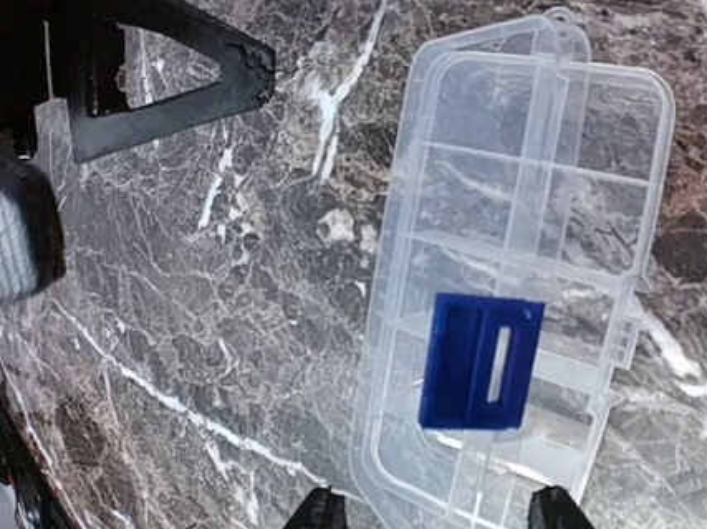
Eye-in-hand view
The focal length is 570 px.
- the blue latch at (x=485, y=336) breadth: 1.8 centimetres
